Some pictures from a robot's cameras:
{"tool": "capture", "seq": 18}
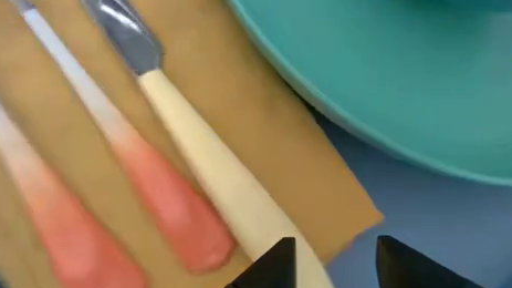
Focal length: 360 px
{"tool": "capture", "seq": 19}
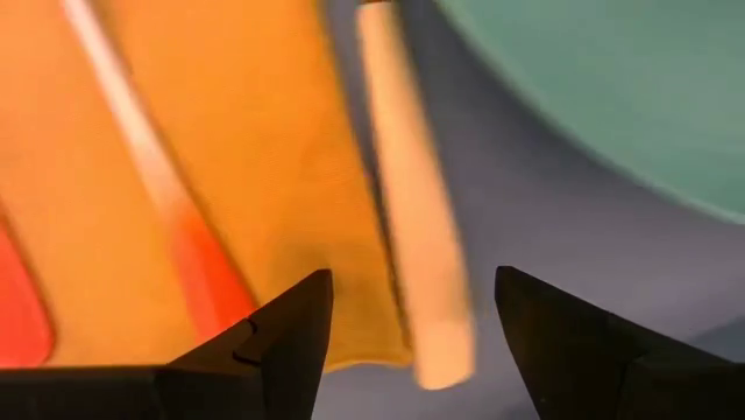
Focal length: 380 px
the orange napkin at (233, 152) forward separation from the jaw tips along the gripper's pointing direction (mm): 12
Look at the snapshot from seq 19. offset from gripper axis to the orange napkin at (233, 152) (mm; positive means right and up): (-52, 35)
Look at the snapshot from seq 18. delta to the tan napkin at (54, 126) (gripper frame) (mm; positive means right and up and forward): (-91, 34, 19)
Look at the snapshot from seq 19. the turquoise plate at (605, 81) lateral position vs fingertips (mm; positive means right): 56
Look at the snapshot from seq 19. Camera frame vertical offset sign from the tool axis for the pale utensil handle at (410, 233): up
